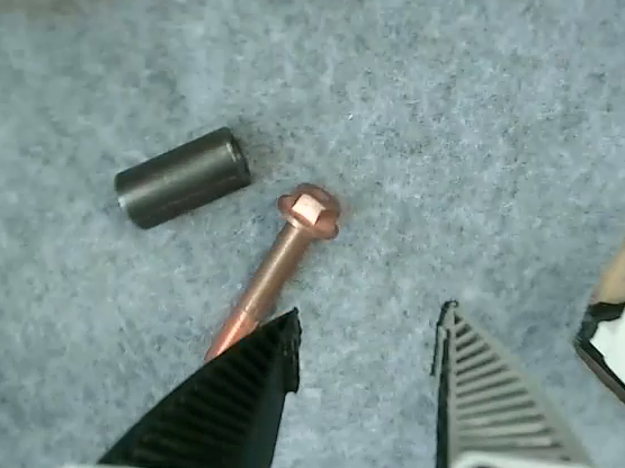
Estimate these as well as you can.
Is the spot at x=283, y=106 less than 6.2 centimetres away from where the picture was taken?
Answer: no
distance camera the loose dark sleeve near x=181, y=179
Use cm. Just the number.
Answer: 14.0
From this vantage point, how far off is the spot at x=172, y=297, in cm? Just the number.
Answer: 17.0
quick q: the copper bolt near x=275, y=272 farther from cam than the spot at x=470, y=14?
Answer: yes
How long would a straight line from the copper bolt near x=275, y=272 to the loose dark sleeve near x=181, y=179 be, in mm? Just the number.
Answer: 43
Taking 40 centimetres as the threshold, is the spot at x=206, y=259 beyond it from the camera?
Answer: no
